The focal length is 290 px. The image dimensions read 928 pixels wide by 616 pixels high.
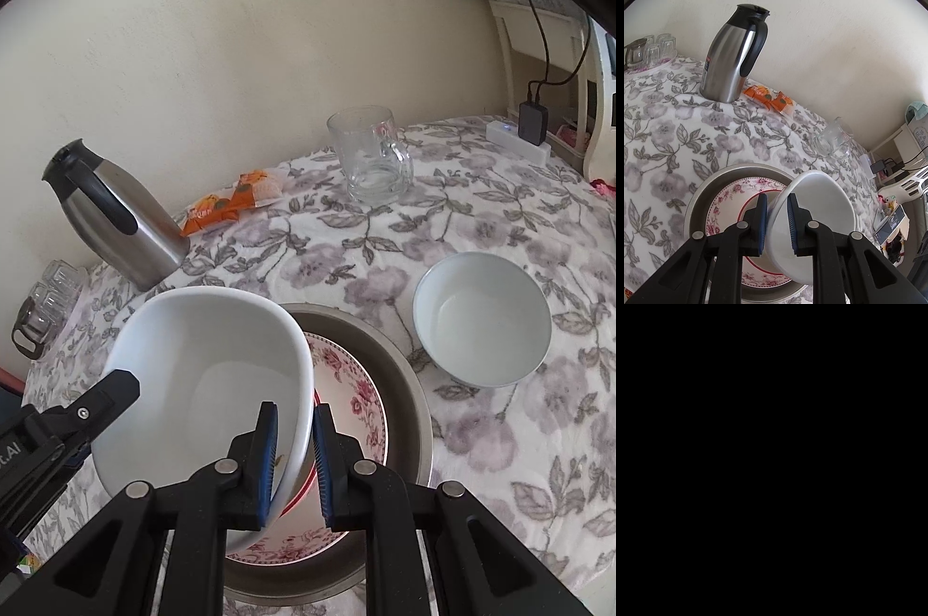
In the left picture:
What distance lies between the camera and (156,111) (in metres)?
0.394

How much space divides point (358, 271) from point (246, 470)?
25.9 cm

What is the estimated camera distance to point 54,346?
48.2 centimetres

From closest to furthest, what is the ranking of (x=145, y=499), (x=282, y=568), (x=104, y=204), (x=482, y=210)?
1. (x=145, y=499)
2. (x=282, y=568)
3. (x=104, y=204)
4. (x=482, y=210)

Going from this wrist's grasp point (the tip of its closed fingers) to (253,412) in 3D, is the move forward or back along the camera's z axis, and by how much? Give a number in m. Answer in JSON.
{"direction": "forward", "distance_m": 0.027}

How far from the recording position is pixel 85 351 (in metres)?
0.420

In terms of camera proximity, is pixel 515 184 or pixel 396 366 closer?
pixel 396 366

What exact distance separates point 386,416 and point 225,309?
117 millimetres

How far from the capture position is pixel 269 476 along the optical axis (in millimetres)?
78

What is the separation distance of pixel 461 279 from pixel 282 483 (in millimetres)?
212

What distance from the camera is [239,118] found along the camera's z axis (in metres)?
0.449

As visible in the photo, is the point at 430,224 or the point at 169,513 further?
the point at 430,224

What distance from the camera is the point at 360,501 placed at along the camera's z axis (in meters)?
0.065

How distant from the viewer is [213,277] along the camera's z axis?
0.376 metres

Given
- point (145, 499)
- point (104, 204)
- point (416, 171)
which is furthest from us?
point (416, 171)

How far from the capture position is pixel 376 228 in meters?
0.328

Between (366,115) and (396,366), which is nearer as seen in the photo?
(396,366)

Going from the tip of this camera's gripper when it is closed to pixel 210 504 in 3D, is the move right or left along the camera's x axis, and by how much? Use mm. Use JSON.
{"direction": "left", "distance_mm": 17}

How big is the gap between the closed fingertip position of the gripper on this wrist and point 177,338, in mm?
81

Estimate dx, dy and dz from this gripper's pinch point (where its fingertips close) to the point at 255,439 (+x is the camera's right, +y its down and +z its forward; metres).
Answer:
(-0.011, -0.004, -0.036)

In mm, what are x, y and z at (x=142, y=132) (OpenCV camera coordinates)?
(-306, -345, 417)

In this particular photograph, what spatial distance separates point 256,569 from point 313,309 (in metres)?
0.199

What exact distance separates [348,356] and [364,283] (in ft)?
0.381

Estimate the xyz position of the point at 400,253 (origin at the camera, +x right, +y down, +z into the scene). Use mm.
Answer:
(100, -59, 301)

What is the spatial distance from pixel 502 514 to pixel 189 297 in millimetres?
262

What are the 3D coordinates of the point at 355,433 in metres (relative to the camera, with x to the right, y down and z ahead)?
(0.034, 0.087, 0.189)

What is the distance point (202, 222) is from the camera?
1.384ft
